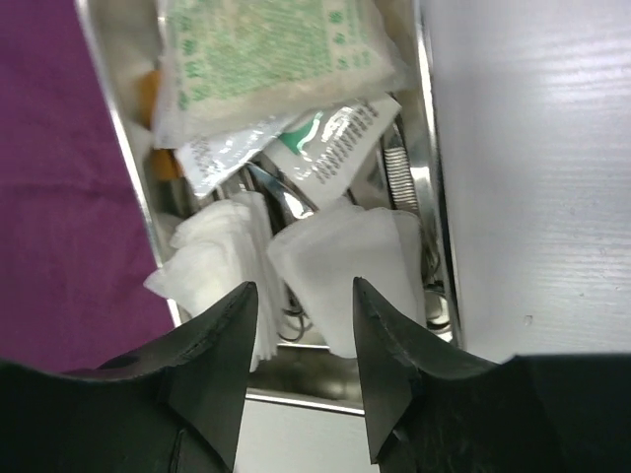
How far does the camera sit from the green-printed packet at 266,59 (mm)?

About 146 millimeters

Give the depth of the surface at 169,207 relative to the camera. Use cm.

About 22.2 centimeters

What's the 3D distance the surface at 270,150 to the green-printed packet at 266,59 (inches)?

About 2.2 inches

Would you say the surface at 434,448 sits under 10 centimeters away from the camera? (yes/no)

Yes

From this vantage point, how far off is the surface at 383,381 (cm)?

About 7.3 centimeters

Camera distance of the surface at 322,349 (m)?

About 0.236 meters

